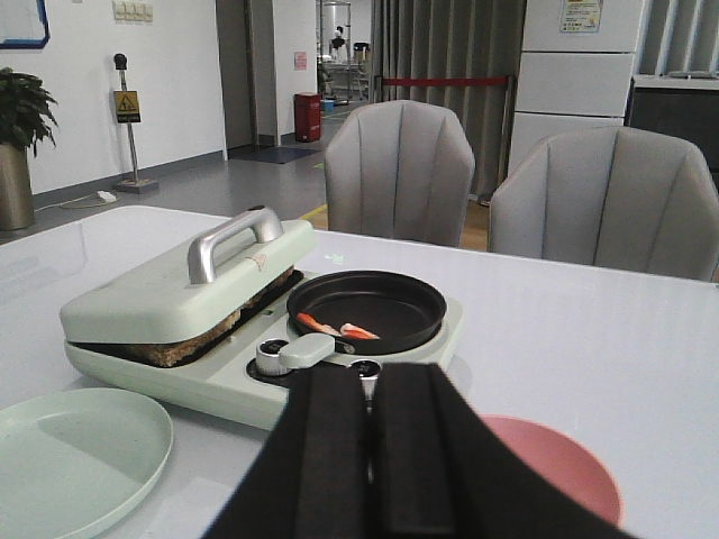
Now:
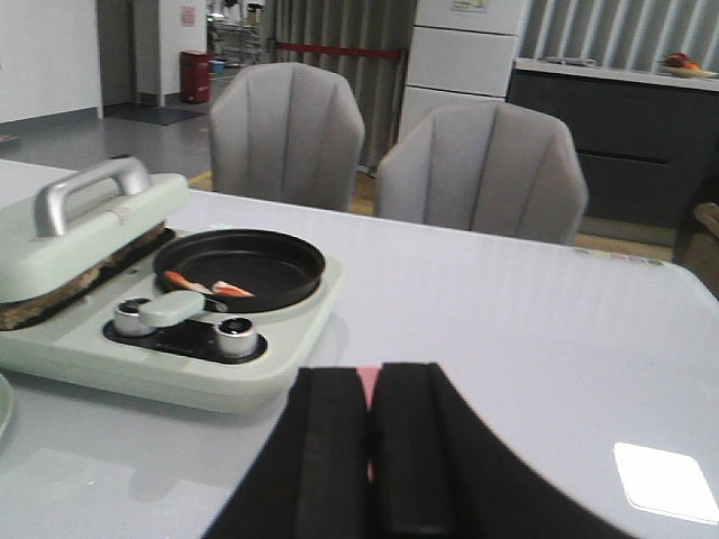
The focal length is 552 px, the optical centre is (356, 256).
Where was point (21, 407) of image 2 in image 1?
[180, 438]
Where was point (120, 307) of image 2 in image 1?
[262, 348]
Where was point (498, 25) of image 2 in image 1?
[612, 43]
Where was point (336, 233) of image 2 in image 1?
[452, 270]
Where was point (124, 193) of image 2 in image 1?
[260, 241]
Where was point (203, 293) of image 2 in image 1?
[333, 335]
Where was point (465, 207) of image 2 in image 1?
[587, 239]
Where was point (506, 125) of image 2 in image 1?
[628, 150]
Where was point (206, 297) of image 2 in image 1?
[335, 339]
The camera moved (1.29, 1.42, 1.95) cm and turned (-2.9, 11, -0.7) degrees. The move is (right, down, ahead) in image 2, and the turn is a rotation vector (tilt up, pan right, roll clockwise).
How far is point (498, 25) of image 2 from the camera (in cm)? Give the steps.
In image 1: (612, 43)
Lens distortion: small
Without the rotation = (612, 43) rotated by (2.9, -11, 0.7) degrees = (499, 28)
Parallax in y = 28 - 25 = 3 px, too small to triangulate
Estimated depth ≈ 295.1 cm
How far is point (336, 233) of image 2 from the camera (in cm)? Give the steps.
In image 1: (452, 270)
Lens distortion: small
Without the rotation = (452, 270) rotated by (2.9, -11, 0.7) degrees = (345, 242)
Parallax in x = 345 - 336 = 9 px, too small to triangulate
Estimated depth ≈ 85.5 cm
